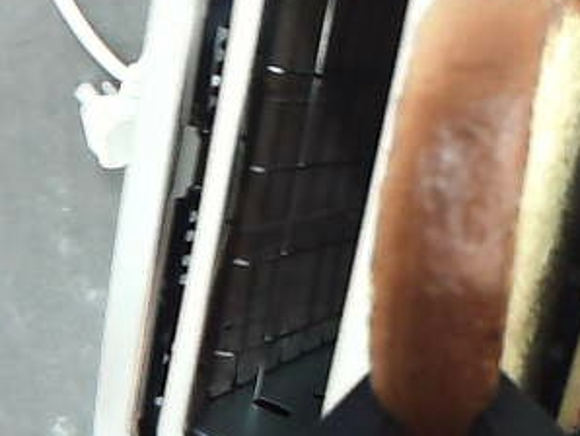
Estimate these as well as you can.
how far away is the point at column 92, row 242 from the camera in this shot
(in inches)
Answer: ~19.5 in.
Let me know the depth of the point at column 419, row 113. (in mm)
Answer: ~95 mm.
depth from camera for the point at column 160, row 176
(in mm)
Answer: ~226 mm.
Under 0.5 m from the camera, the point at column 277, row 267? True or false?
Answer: True.
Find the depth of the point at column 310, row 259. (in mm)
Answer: ~255 mm.
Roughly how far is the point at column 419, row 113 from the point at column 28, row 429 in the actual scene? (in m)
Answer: ~0.495 m.
